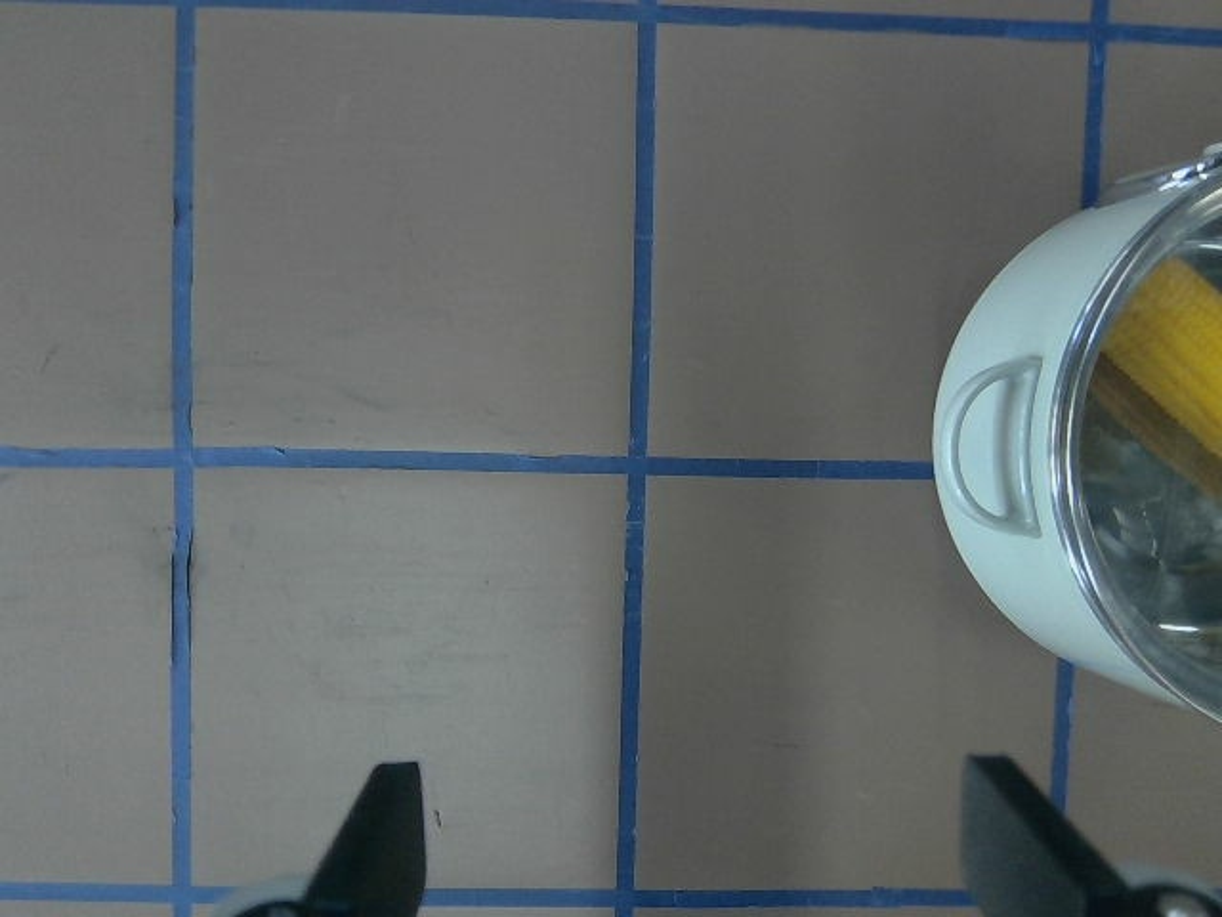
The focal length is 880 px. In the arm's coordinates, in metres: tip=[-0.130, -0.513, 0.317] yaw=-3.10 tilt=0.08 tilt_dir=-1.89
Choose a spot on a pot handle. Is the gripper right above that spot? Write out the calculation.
Pot handle: pixel (1016, 520)
Where the gripper would land: (623, 548)
Offset right in the image ≈ 0.159 m
Offset up in the image ≈ 0.025 m
Image right, in the arm's axes = (cos(yaw), sin(yaw)) = (cos(-3.10), sin(-3.10)) = (-0.999, -0.042)
Image up, in the arm's axes = (-sin(yaw), cos(yaw)) = (0.042, -0.999)
Move = offset right × image right + offset up × image up = 0.159 × (-0.999, -0.042) + 0.025 × (0.042, -0.999) = (-0.158, -0.032) m
Target = tip + move = (-0.130, -0.513) + (-0.158, -0.032) = (-0.288, -0.545) m
Length of the move = √((-0.158)² + (-0.032)²) = 0.161 m
Lined up (within 0.02 m)? 0.161 ≥ 0.02, so no
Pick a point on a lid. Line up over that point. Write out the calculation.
Lid: pixel (1138, 386)
Where the gripper would land: (623, 548)
Offset right in the image ≈ 0.241 m
Offset up in the image ≈ 0.083 m
Image right, in the arm's axes = (cos(yaw), sin(yaw)) = (cos(-3.10), sin(-3.10)) = (-0.999, -0.042)
Image up, in the arm's axes = (-sin(yaw), cos(yaw)) = (0.042, -0.999)
Move = offset right × image right + offset up × image up = 0.241 × (-0.999, -0.042) + 0.083 × (0.042, -0.999) = (-0.237, -0.093) m
Target = tip + move = (-0.130, -0.513) + (-0.237, -0.093) = (-0.367, -0.606) m
Length of the move = √((-0.237)² + (-0.093)²) = 0.255 m
Lined up already (within 0.02 m)? 0.255 ≥ 0.02, so no
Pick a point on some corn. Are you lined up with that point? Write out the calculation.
Corn: pixel (1165, 342)
Where the gripper would land: (623, 548)
Offset right in the image ≈ 0.236 m
Offset up in the image ≈ 0.101 m
Image right, in the arm's axes = (cos(yaw), sin(yaw)) = (cos(-3.10), sin(-3.10)) = (-0.999, -0.042)
Image up, in the arm's axes = (-sin(yaw), cos(yaw)) = (0.042, -0.999)
Move = offset right × image right + offset up × image up = 0.236 × (-0.999, -0.042) + 0.101 × (0.042, -0.999) = (-0.232, -0.111) m
Target = tip + move = (-0.130, -0.513) + (-0.232, -0.111) = (-0.362, -0.624) m
Length of the move = √((-0.232)² + (-0.111)²) = 0.257 m
Lined up (within 0.02 m)? 0.257 ≥ 0.02, so no
